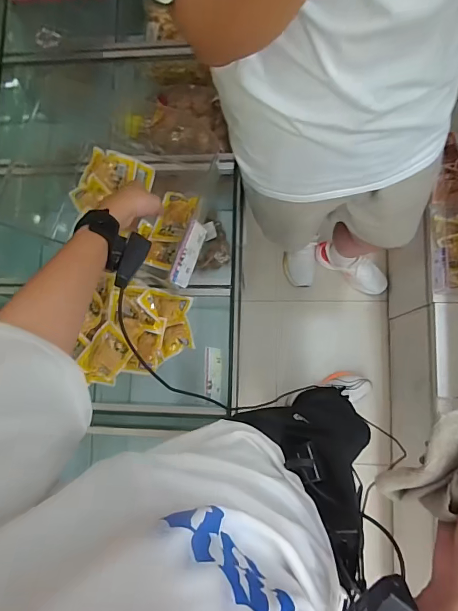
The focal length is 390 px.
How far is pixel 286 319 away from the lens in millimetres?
1486

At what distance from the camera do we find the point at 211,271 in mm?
932

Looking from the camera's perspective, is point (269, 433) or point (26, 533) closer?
point (26, 533)

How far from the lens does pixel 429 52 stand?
520mm

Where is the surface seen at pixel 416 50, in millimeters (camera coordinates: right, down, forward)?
(225, -304, 509)

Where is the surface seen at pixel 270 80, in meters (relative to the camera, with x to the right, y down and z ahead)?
(0.056, -0.304, 0.564)

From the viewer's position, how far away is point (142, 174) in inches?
28.65

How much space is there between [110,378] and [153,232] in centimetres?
27.5

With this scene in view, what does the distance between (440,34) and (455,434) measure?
1.530 ft

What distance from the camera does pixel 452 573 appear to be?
12.95 inches

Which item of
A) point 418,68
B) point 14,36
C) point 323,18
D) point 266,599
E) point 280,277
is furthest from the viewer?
point 280,277

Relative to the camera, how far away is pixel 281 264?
146.8 cm

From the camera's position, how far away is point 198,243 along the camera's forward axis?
2.122 ft

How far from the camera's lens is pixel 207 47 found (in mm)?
478

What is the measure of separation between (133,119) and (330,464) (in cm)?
73.8

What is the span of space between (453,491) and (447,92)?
58.7cm

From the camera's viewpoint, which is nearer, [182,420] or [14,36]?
[182,420]

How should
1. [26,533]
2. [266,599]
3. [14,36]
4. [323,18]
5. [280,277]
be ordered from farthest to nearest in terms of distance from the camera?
[280,277], [14,36], [323,18], [266,599], [26,533]

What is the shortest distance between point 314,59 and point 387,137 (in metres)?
0.193

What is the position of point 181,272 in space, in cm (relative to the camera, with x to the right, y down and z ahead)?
(-7.5, -5.0, 62.7)

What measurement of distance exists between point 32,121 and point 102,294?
0.528m

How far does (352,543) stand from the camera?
0.543 m

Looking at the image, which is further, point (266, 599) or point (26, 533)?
point (266, 599)
